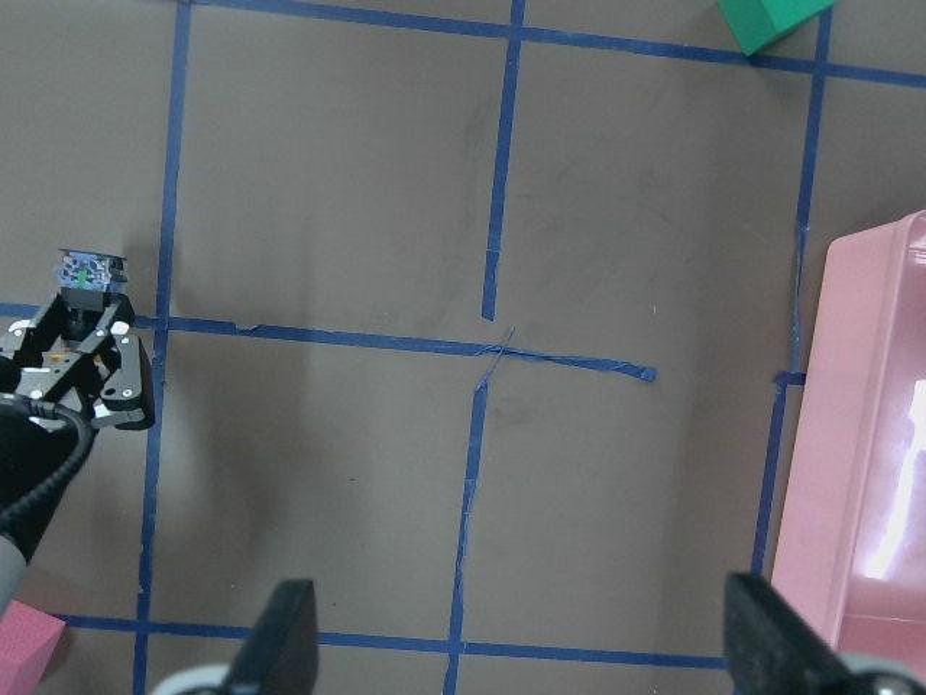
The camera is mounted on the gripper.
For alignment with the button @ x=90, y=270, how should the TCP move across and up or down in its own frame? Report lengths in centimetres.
Left 25.9 centimetres / up 8.0 centimetres.
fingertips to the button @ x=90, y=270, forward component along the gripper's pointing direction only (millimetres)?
283 millimetres.
